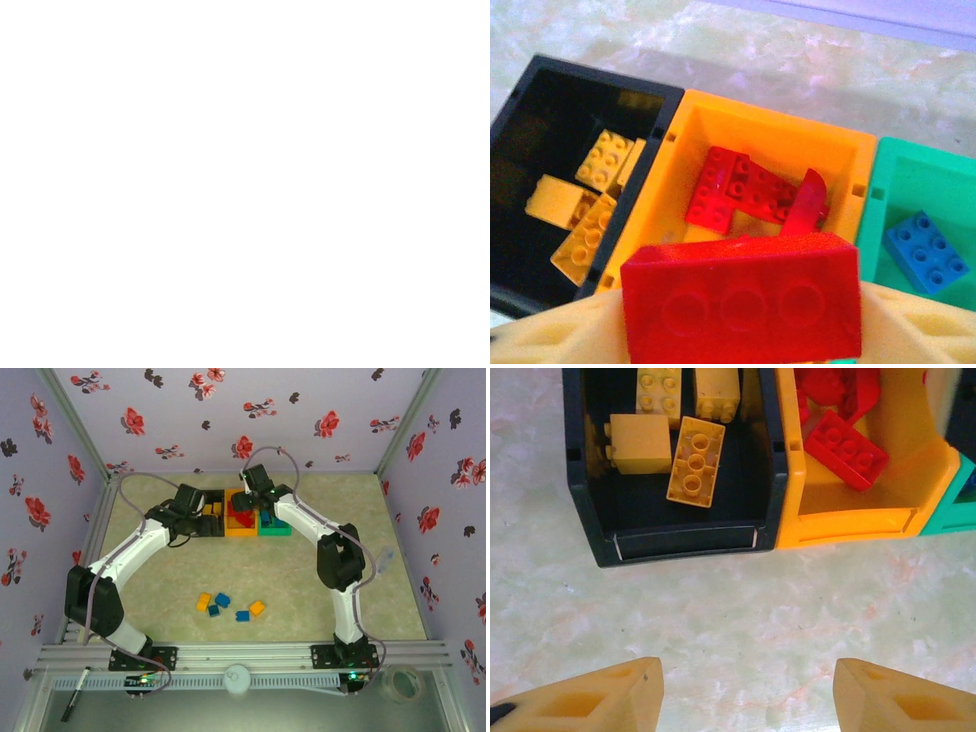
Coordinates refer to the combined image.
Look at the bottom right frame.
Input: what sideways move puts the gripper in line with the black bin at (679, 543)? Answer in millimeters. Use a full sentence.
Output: For the fingers to line up with the black bin at (679, 543), the hand should shift 47 mm left.
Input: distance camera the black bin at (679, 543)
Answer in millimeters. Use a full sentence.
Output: The distance between the lens and the black bin at (679, 543) is 214 mm.
